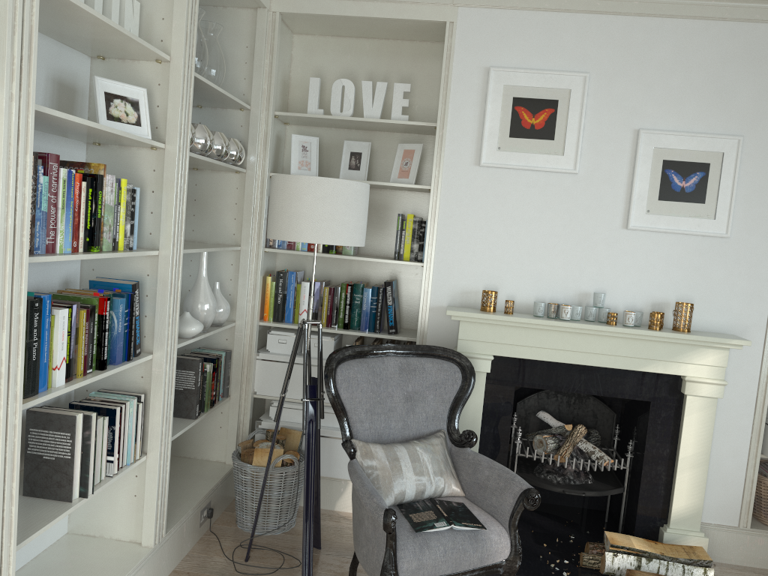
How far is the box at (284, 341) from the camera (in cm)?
382.7
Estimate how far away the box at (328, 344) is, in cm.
380.6
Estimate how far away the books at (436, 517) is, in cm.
268.5
